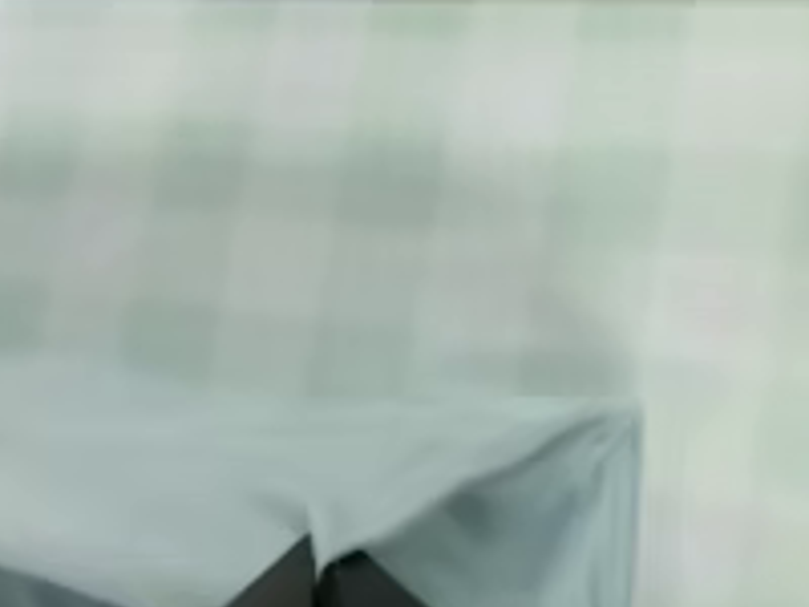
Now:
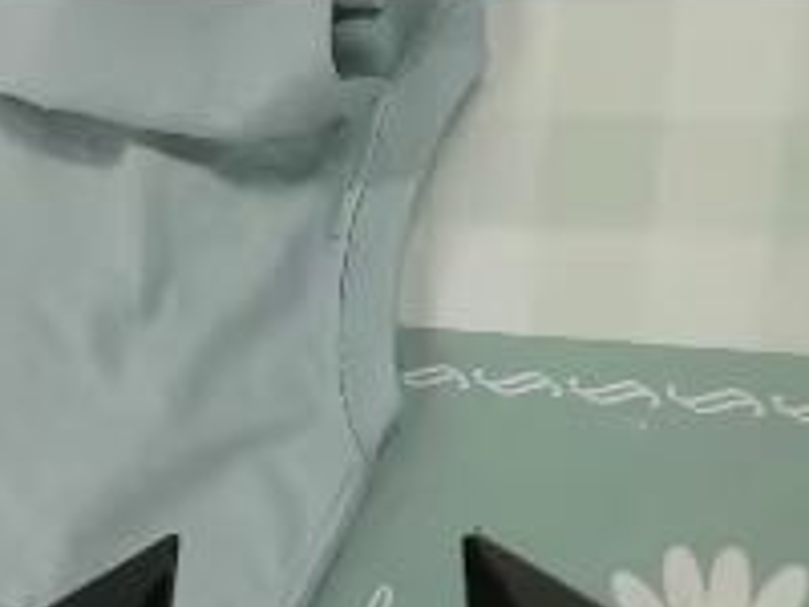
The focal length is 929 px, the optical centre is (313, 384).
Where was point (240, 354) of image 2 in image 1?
out of view
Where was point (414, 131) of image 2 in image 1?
out of view
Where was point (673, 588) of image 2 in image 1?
out of view
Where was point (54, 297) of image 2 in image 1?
out of view
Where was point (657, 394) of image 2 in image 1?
out of view
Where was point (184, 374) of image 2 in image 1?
out of view
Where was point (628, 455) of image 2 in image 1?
out of view
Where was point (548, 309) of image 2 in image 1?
out of view
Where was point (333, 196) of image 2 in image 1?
out of view
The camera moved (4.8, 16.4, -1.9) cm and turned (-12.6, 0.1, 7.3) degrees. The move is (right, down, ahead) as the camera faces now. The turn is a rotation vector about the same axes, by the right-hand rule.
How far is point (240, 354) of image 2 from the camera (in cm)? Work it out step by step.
Same point in image 1: out of view, so can't triangulate
Depth ≈ 38.5 cm
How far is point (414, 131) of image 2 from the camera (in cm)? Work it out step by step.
Same point in image 1: out of view, so can't triangulate
Depth ≈ 35.1 cm
